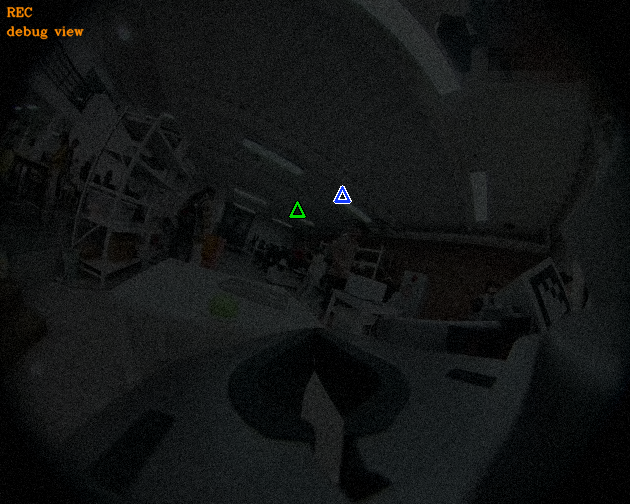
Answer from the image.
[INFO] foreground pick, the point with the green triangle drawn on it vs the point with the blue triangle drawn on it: point with the blue triangle drawn on it
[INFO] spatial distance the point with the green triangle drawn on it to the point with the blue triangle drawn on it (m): 2.48
